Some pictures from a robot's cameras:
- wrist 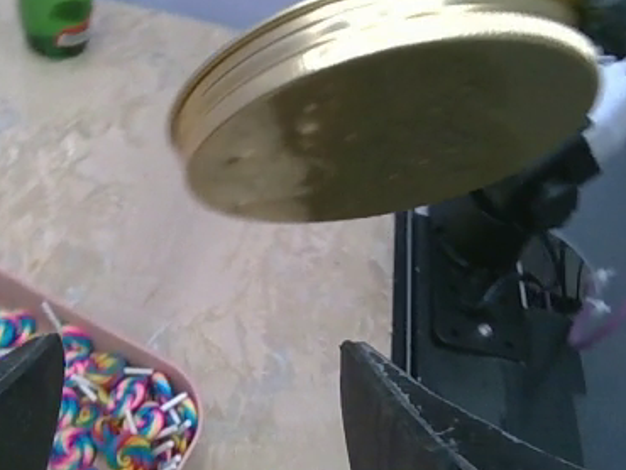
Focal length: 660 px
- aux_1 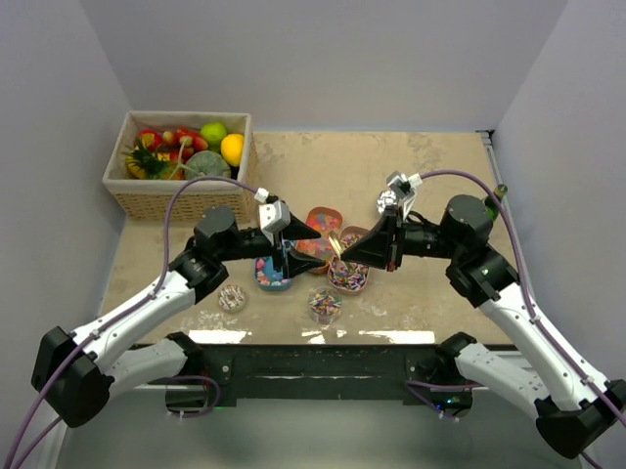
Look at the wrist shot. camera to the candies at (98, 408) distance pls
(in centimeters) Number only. 37.4
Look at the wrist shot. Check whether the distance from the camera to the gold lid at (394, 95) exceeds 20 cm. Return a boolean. False
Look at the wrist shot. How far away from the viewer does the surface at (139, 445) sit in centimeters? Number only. 34.0
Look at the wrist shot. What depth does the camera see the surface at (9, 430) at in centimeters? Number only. 10.4
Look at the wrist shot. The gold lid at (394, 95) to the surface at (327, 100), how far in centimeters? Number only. 1.2
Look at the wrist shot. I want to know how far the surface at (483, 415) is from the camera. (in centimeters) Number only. 45.4
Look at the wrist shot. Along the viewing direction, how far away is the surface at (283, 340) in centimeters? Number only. 45.9
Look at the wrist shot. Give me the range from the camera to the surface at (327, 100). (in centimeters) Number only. 11.0
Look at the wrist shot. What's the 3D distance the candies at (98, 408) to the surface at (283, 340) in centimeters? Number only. 13.7
